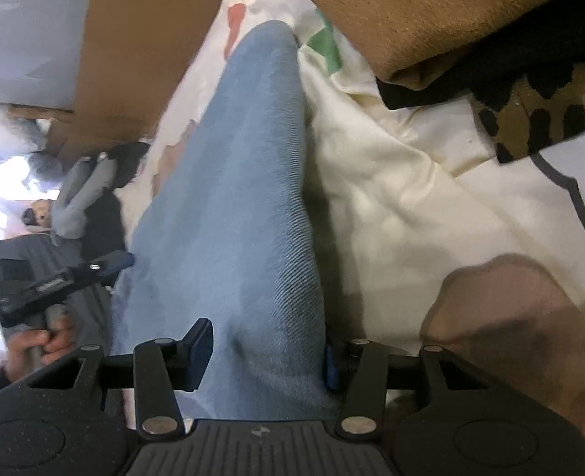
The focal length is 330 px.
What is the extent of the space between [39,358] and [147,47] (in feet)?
1.744

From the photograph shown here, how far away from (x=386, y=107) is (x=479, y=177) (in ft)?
0.143

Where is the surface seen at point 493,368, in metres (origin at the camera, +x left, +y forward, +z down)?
(-0.068, 0.095, 0.042)

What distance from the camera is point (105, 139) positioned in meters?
0.817

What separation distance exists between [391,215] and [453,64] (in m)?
0.069

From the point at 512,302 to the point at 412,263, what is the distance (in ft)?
0.150

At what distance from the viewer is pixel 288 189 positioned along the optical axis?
0.474 ft

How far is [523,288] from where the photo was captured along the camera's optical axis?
89 millimetres

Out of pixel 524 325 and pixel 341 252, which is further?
pixel 341 252

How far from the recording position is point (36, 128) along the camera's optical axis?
2.302 feet

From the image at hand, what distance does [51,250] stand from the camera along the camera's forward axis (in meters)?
0.826

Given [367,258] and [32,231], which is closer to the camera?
[367,258]

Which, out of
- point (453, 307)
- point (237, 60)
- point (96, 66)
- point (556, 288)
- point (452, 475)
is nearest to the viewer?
point (452, 475)

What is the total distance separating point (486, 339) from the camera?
98 millimetres

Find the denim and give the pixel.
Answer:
[239,189]

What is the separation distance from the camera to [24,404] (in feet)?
0.159

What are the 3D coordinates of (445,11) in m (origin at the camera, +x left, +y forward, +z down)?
(-0.042, 0.070, -0.059)

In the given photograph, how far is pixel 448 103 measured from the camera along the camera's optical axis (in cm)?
11.1
